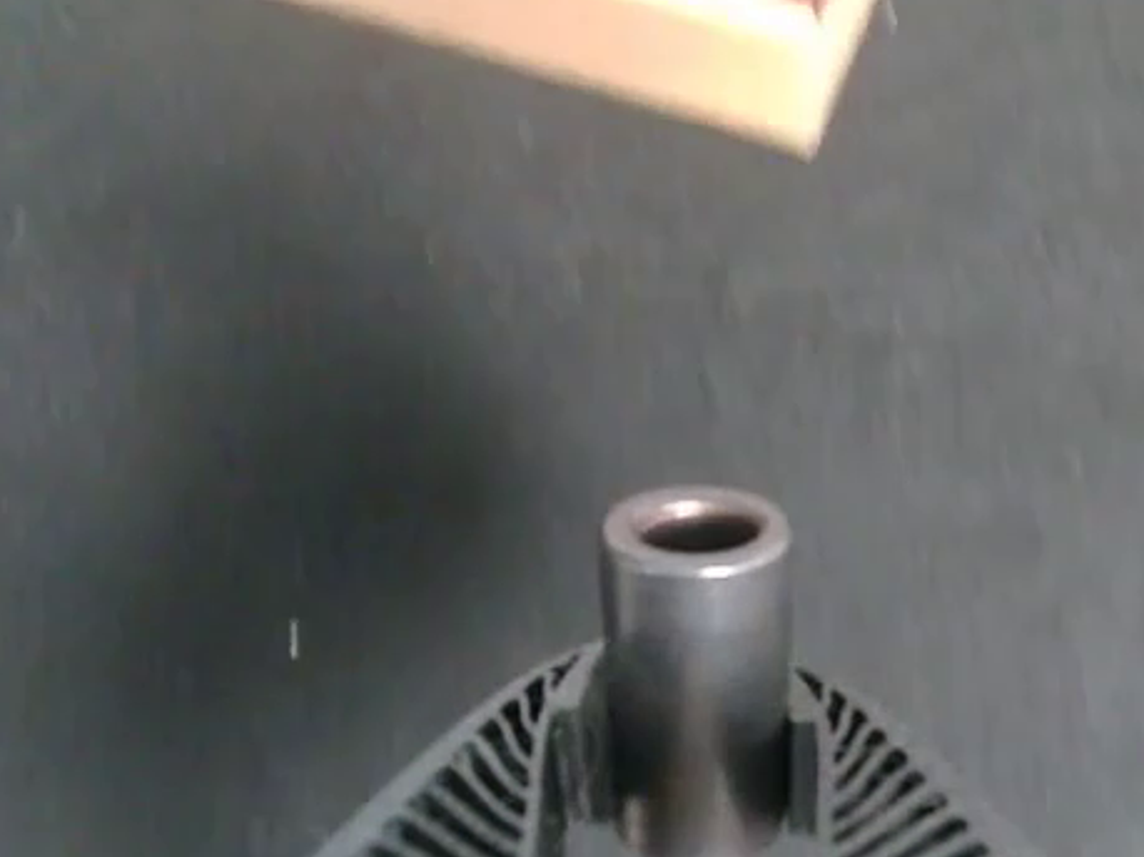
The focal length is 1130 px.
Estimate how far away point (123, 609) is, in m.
0.250
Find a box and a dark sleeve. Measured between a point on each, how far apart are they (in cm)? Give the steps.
Box: at (679, 61), depth ≈ 25.6 cm
Dark sleeve: at (696, 658), depth ≈ 11.4 cm
Difference in the image plane ≈ 11.6 cm
Depth difference = 25.6 - 11.4 = 14.2 cm
Total distance = sqrt(difference in the image plane^2 + depth difference^2) = sqrt(11.6^2 + 14.2^2) = 18.3 cm
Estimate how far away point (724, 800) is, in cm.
12.1
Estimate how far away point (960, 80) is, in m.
0.279
